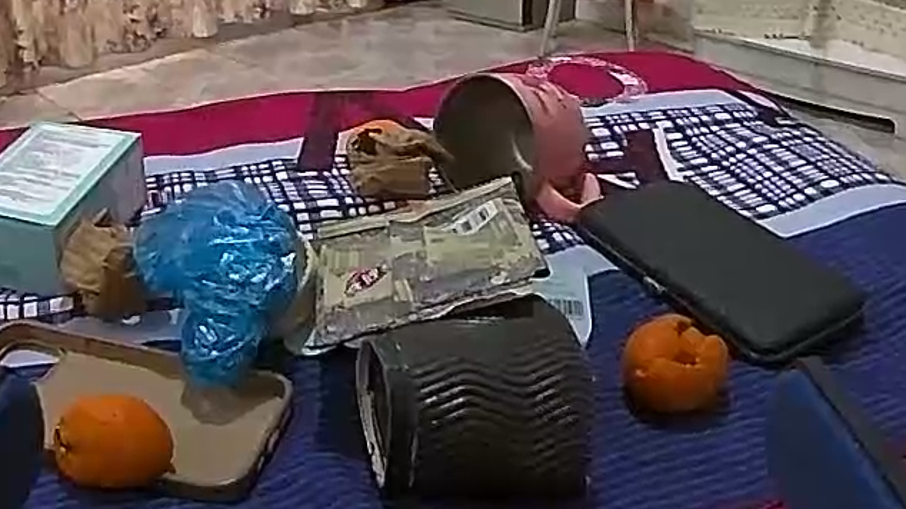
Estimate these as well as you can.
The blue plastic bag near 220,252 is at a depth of 37.0 cm.
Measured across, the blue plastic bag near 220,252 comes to 5.9 cm.
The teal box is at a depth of 44.5 cm.
